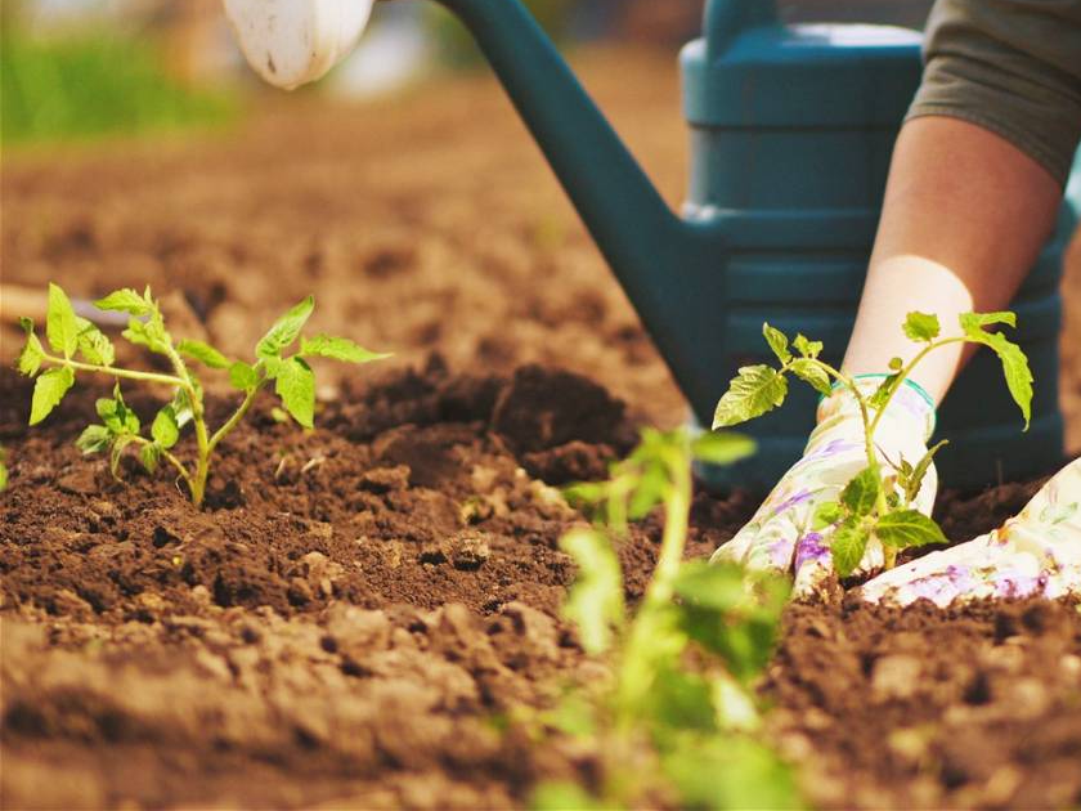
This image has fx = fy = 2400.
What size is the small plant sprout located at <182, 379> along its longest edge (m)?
0.19 metres.
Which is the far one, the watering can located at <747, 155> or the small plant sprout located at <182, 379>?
The watering can sits farther back.
